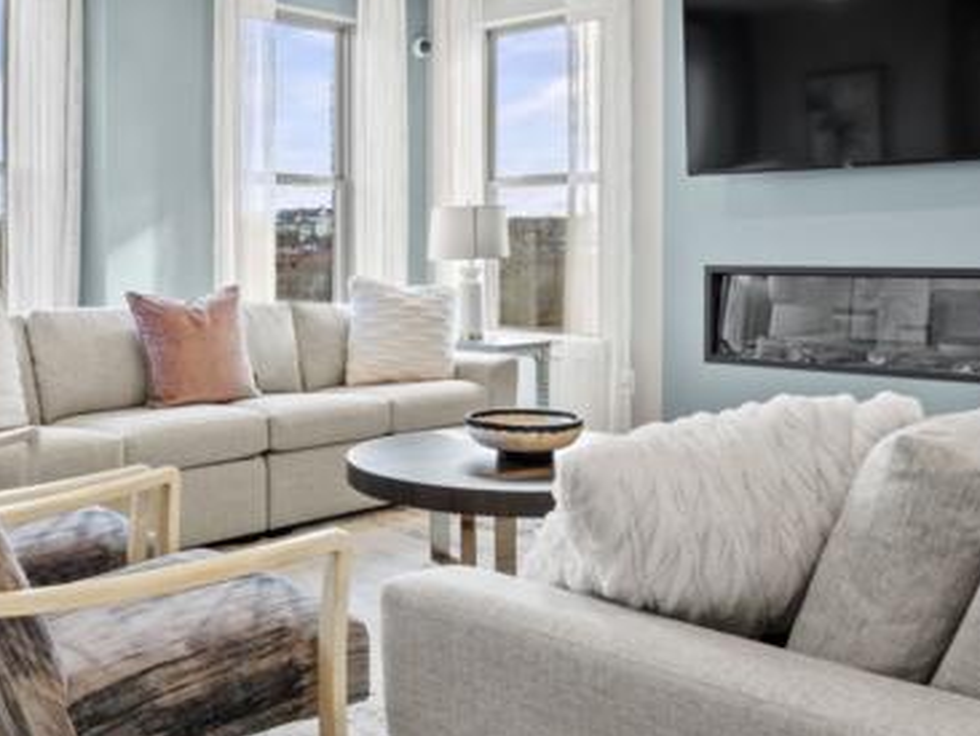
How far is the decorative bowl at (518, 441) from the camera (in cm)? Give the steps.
Edges: (465, 428), (584, 428)
Real size ≈ 33.1 cm
Apparent size = 584 − 465 = 119 px
Focal length ≈ 1190 px
Distance from the camera = focal length × real size ÷ apparent size = 1190 × 33.1 ÷ 119 = 331.0 cm
